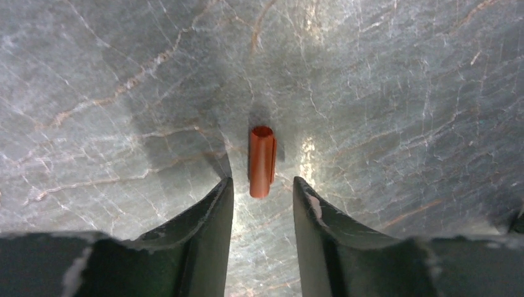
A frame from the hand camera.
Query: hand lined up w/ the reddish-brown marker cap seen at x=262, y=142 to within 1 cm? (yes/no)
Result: No.
